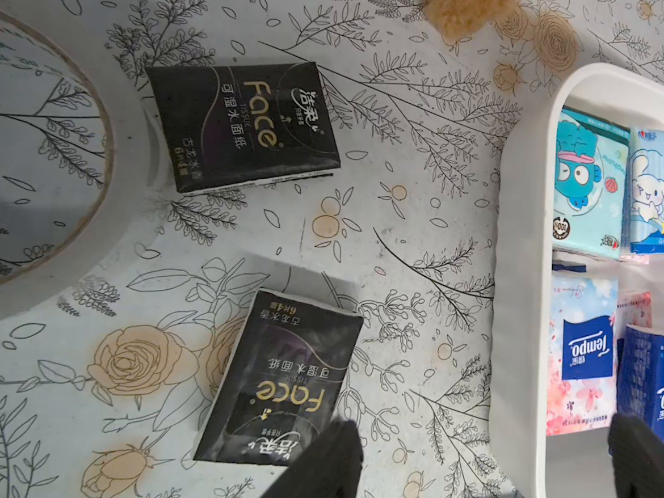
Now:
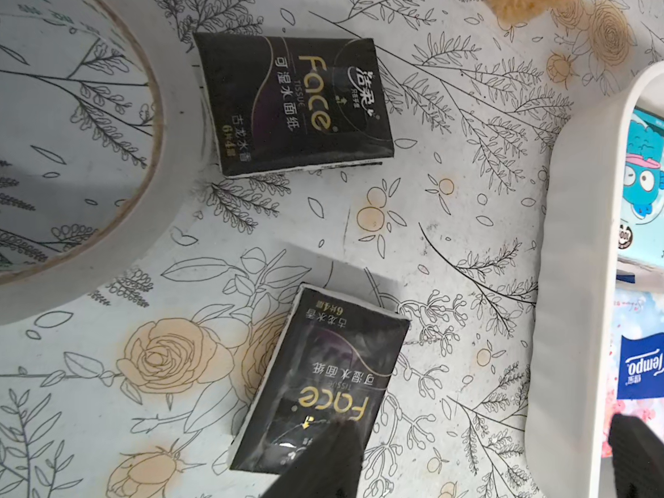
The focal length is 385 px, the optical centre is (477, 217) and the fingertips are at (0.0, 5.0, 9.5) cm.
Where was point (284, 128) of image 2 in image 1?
[232, 147]
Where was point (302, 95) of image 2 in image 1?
[248, 116]
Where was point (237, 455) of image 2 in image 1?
[200, 447]
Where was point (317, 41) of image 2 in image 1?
[261, 67]
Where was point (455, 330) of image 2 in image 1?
[414, 326]
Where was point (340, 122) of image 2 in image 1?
[286, 139]
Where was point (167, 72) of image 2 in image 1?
[116, 104]
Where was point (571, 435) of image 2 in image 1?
[523, 417]
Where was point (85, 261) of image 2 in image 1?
[46, 271]
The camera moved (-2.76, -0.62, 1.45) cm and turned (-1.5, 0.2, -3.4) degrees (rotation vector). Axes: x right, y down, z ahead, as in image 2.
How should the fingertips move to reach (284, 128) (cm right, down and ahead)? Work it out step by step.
Same point in image 1: (232, 147)
Lens distortion: small
With the camera's turn undone = (232, 147) rotated by (1.5, -0.2, 3.4) degrees = (234, 122)
Shift in x = 234 - 284 = -50 px
Pixels from centre = 234 - 477 = -243 px
Depth = (focal length * move right - pixels from centre * move ahead) / shift = (385 * (-2.76) - (-243) * 1.45) / (-50) = (-1062.6 - (-352.35)) / (-50) = -710.25 / (-50) = 14.2 cm
Right of the camera: about -7.1 cm
Down from the camera: about -3.1 cm
From the fingertips = (right, down, depth) - fingertips = (-7.1, -3.1, 14.2) - (0.0, 5.0, 9.5) = (-7.1, -8.1, 4.7) cm
Between the fingers? no
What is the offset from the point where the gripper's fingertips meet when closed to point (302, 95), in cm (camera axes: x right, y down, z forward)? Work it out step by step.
Same point in image 1: (248, 116)
Lens distortion: small
With the camera's turn undone = (248, 116) rotated by (1.5, -0.2, 3.4) degrees = (251, 91)
Shift in x = 251 - 302 = -51 px
Pixels from centre = 251 - 477 = -226 px
Depth = (focal length * move right - pixels from centre * move ahead) / shift = (385 * (-2.76) - (-226) * 1.45) / (-51) = (-1062.6 - (-327.7)) / (-51) = -734.9 / (-51) = 14.4 cm
Right of the camera: about -6.6 cm
Down from the camera: about -4.3 cm
From the fingertips = (right, down, depth) - fingertips = (-6.6, -4.3, 14.4) - (0.0, 5.0, 9.5) = (-6.6, -9.3, 4.9) cm
Between the fingers? no
